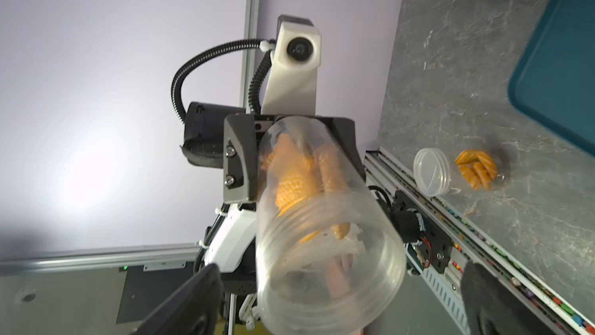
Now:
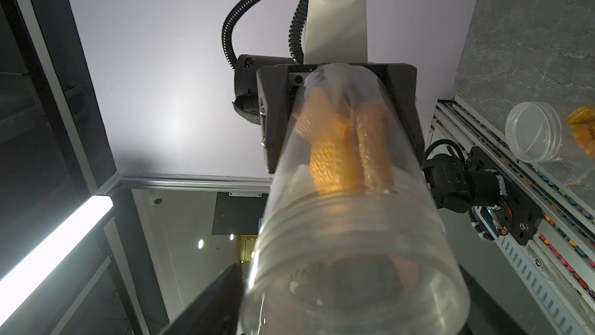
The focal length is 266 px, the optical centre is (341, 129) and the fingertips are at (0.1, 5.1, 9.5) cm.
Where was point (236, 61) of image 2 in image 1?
[185, 110]
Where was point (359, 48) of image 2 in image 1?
[309, 103]
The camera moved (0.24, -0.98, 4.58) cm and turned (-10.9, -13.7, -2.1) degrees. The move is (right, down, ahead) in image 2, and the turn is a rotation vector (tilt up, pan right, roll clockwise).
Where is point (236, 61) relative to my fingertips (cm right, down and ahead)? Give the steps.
Match in image 1: (185, 110)
Lens distortion: small, but non-square pixels can throw off triangulation
Estimated depth ~ 27.2 cm
Right of the camera ~ -10.7 cm
Down from the camera ~ -6.4 cm
Offset = (right, down, depth) - fingertips = (-10.7, -6.4, 27.2) - (0.1, 5.1, 9.5) = (-10.8, -11.5, 17.7) cm
Would the fingertips close on that exact spot? no
